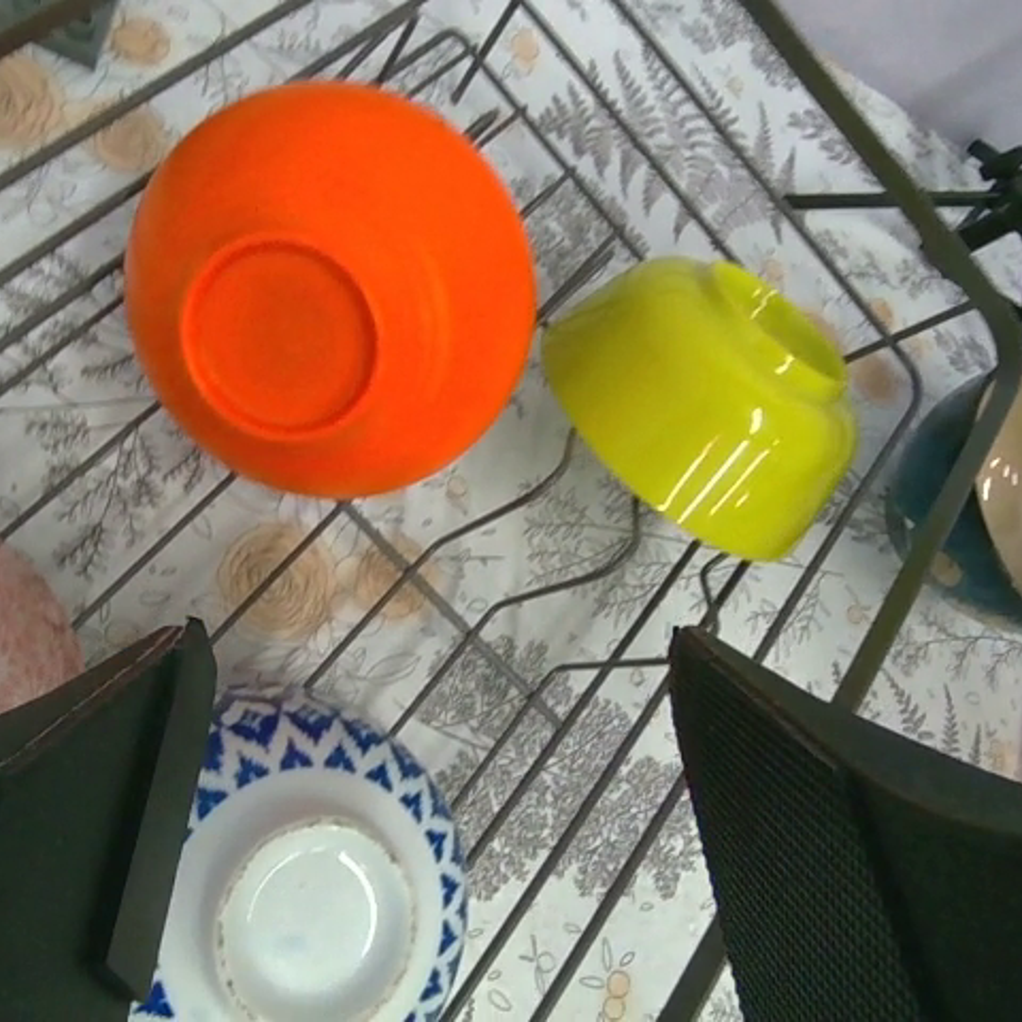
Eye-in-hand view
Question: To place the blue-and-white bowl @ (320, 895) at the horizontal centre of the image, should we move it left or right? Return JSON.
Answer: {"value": "right"}

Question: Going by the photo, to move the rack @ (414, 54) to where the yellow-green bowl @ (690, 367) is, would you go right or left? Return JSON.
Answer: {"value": "right"}

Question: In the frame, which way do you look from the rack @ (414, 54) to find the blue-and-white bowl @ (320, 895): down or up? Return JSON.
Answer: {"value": "down"}

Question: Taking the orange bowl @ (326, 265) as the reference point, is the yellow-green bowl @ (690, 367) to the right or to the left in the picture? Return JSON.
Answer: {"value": "right"}

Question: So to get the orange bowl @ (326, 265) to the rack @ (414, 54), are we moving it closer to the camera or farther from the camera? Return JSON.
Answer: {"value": "farther"}

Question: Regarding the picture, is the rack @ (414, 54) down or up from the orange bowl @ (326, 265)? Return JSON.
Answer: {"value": "up"}

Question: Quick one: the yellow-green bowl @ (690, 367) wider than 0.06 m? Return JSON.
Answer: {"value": true}

